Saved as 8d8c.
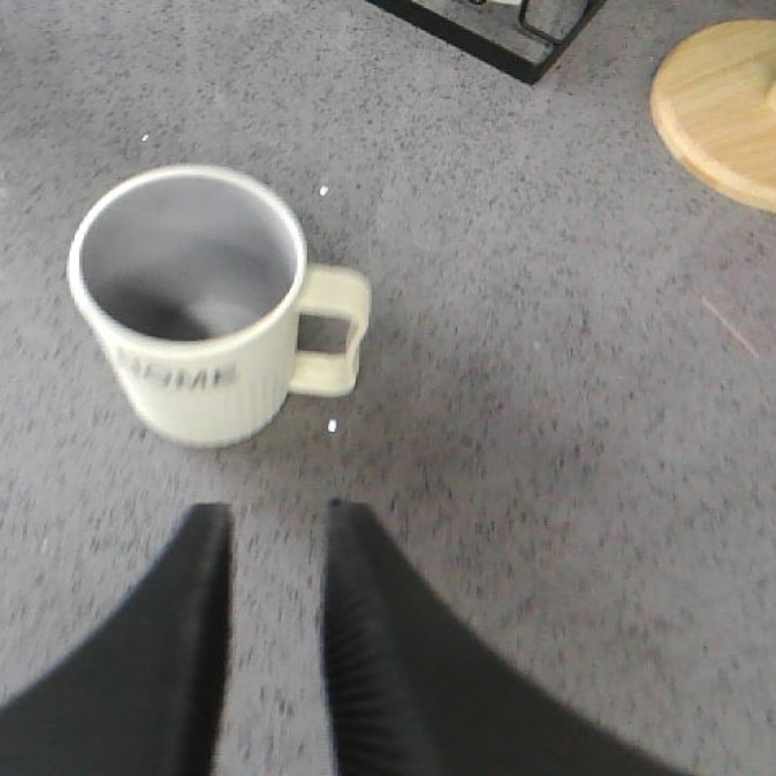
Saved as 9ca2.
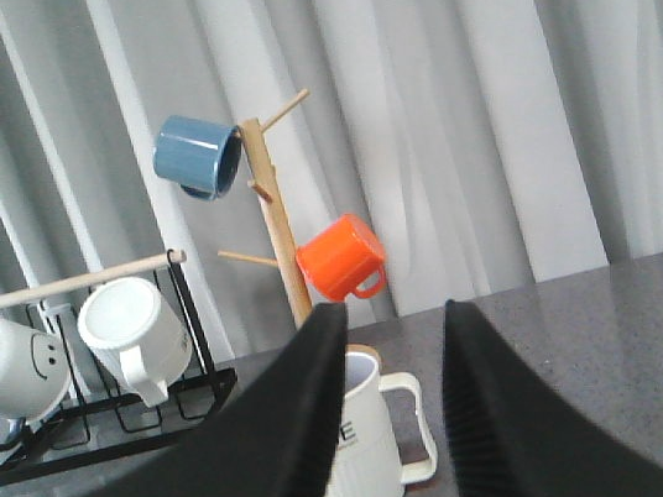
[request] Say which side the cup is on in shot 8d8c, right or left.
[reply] left
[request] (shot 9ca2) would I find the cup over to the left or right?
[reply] left
